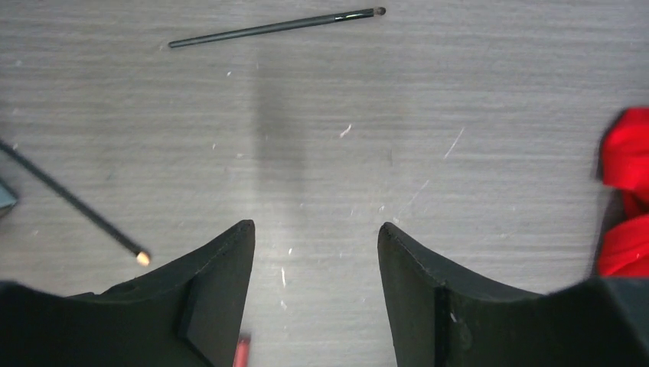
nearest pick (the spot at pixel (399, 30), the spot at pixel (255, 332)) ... The spot at pixel (399, 30)
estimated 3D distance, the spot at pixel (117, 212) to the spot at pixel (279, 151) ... 14 cm
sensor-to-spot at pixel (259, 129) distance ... 26 cm
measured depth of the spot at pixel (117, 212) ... 27 cm
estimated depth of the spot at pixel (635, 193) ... 28 cm
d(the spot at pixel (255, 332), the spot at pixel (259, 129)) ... 18 cm
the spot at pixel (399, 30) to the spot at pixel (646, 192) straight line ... 24 cm
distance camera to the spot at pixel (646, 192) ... 27 cm
